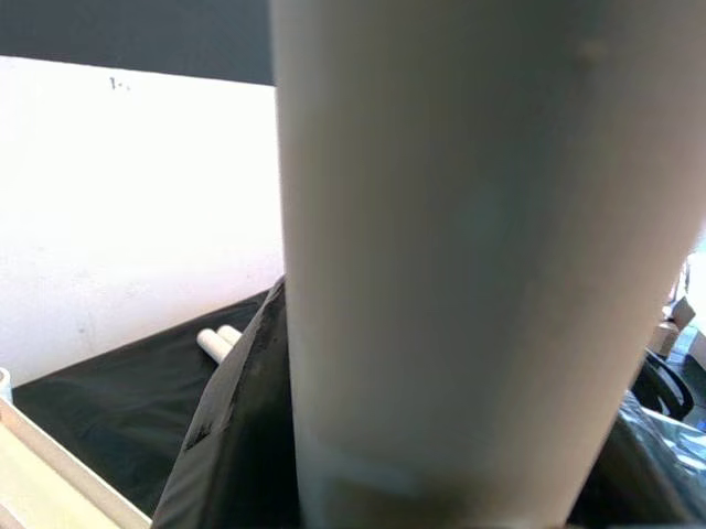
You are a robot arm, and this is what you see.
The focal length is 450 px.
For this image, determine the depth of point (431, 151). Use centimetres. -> 4.3 cm
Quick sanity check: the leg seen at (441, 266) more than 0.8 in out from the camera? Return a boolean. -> true
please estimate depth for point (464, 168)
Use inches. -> 1.7 in
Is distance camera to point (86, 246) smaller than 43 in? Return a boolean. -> true
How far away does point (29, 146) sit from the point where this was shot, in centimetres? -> 50.9 cm
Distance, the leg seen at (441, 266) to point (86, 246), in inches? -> 26.3 in
